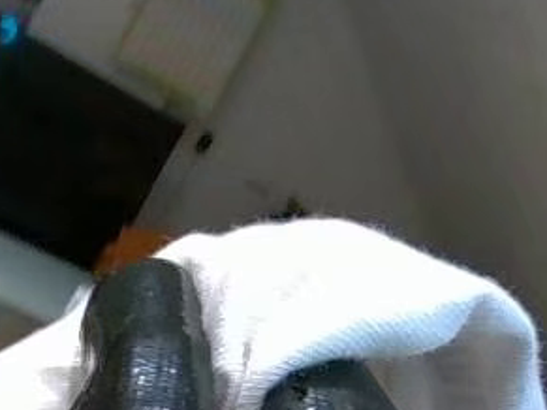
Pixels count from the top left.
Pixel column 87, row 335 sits 8.0 centimetres from the camera.
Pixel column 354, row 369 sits 7.1 centimetres from the camera.
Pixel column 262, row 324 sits 7.5 centimetres from the camera.
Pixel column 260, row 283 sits 8.0 centimetres from the camera.
